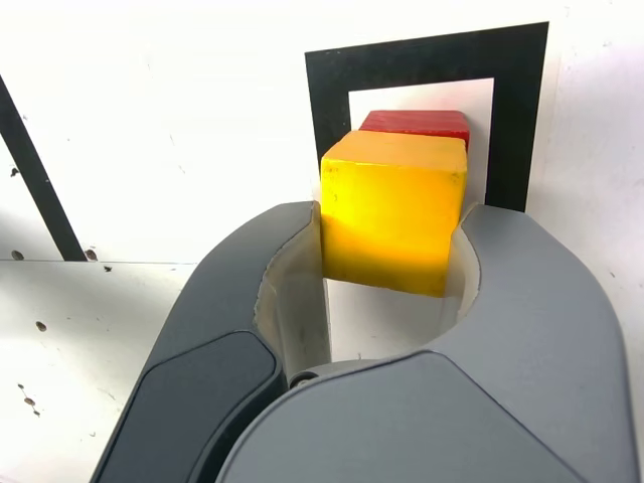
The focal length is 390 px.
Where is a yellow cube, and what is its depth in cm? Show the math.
Position in the image: (392, 206)
Edges: (321, 202), (458, 219)
Apparent size = sqrt((458 - 321)^2 + (219 - 202)^2) = 138 px
Real size: about 3.8 cm
Depth = focal length * real size / apparent size = 390 * 3.8 / 138 = 10.7 cm
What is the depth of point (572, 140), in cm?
16.6
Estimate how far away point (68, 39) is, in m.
0.194
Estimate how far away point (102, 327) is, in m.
0.295
